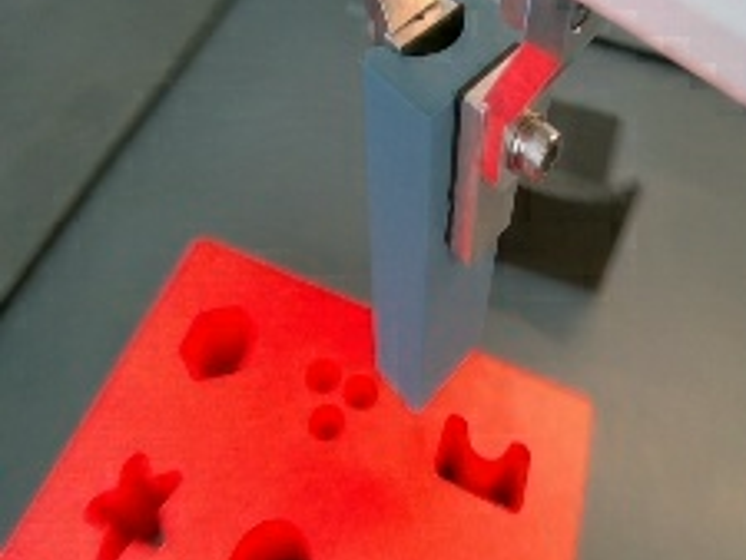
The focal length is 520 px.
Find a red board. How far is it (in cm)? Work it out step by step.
Location: (250, 429)
Opposite edges: (48, 483), (585, 483)
Apparent size = 585 - 48 = 537 px
Real size ≈ 24.3 cm
Distance = focal length · real size / apparent size = 520 · 24.3 / 537 = 23.5 cm
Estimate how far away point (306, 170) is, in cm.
39.7
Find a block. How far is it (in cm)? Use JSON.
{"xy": [432, 309], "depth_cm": 15.6}
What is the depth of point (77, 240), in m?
0.355
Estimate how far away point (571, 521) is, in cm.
23.3
